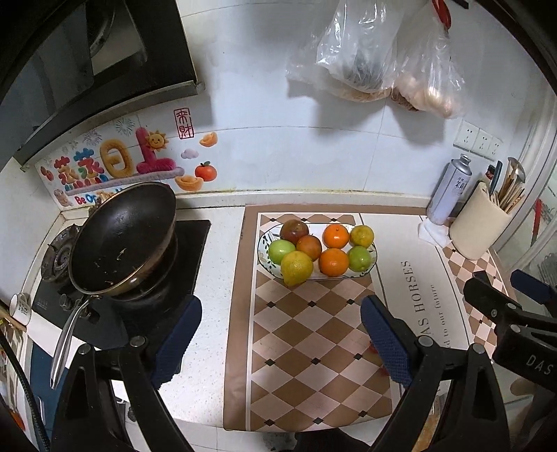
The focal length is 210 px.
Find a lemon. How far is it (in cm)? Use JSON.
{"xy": [296, 266], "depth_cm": 38.7}
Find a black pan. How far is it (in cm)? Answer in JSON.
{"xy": [120, 243], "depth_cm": 43.4}
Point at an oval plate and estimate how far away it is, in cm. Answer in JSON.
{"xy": [316, 228], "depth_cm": 52.7}
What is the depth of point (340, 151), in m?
0.492
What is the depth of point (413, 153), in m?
0.477
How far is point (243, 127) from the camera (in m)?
0.443
